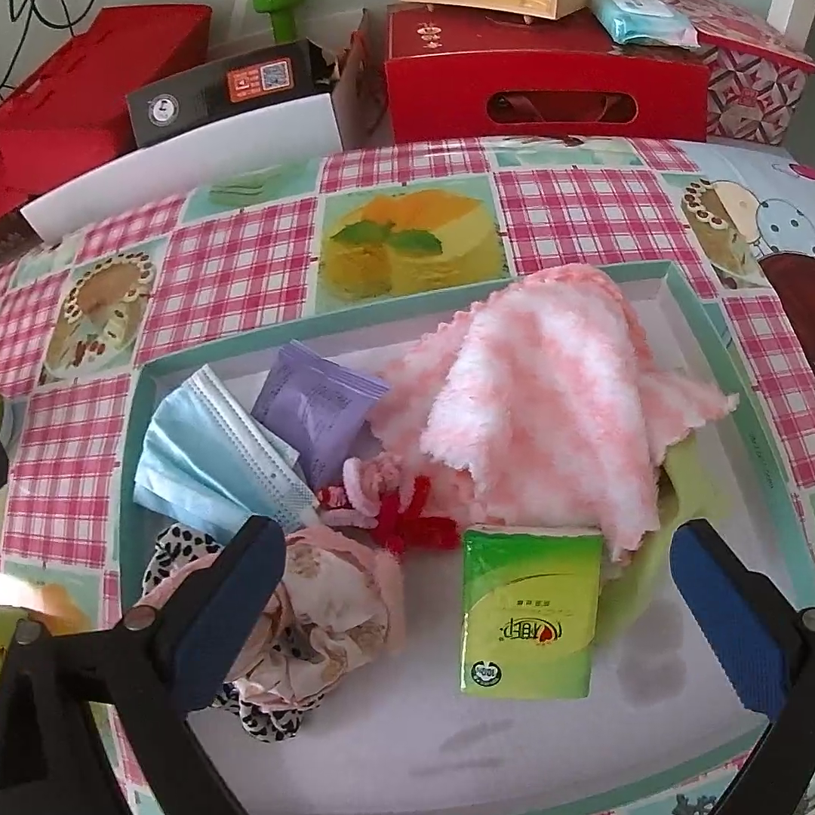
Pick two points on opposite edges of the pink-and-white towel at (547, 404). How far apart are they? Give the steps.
True span: about 11.6 cm
Edges: (469, 527), (620, 290)
Span in pixels = sqrt((620 - 469)^2 + (527 - 290)^2) = 281 px
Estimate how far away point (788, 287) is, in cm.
25.5
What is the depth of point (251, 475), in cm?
17.2
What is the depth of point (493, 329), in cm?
17.2
